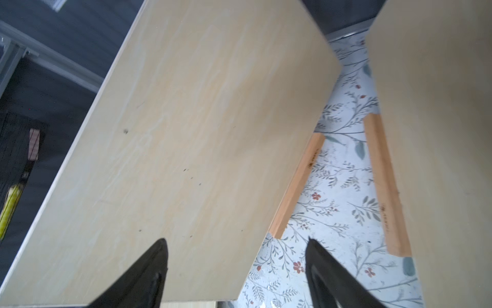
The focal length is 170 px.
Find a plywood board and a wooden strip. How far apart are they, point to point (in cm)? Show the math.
Plywood board: pixel (182, 162), depth ≈ 21.3 cm
Wooden strip: pixel (313, 149), depth ≈ 30.6 cm
Difference in the image plane ≈ 20.4 cm
Depth difference = 30.6 − 21.3 = 9.3 cm
Total distance = √(difference in the image plane² + depth difference²) = √(20.4² + 9.3²) = 22.4 cm
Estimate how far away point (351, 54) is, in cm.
37.4
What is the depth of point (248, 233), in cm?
29.1
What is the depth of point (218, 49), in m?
0.207
